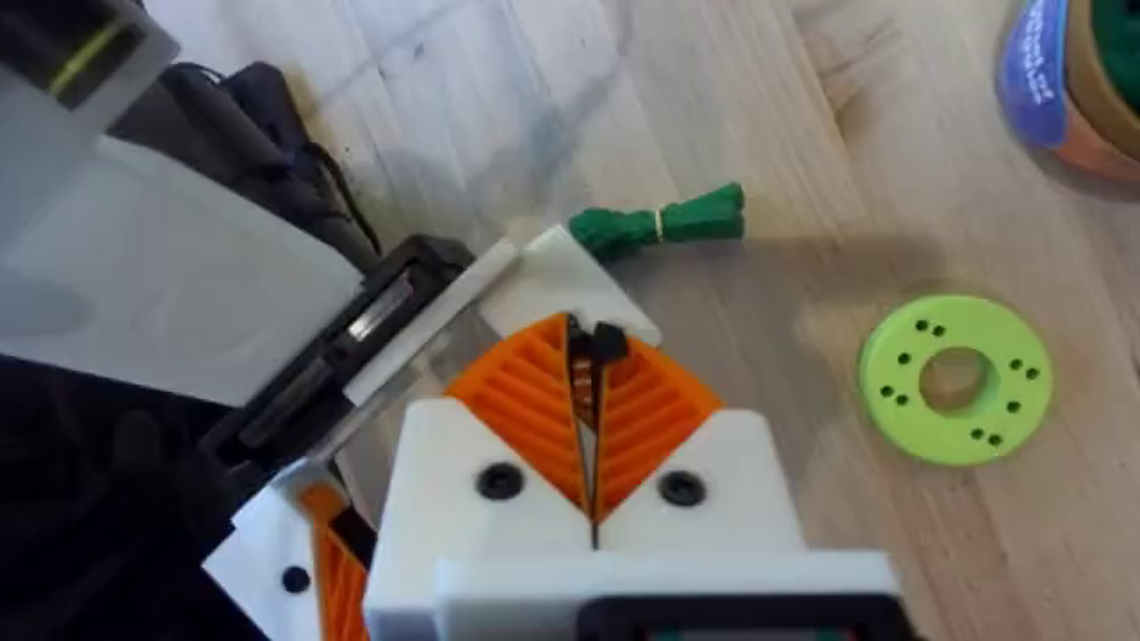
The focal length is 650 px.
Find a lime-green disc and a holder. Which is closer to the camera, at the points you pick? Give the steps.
Lime-green disc: at (952, 378), depth: about 34.8 cm
Holder: at (574, 267), depth: about 21.0 cm
Compare the depths: 21.0 < 34.8
Closer to the camera: holder
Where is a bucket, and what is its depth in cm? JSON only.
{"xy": [1069, 72], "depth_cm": 25.4}
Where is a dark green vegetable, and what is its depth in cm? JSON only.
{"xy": [659, 225], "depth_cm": 34.6}
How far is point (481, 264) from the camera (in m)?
0.201
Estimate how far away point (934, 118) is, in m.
0.339
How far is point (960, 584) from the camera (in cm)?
36.0
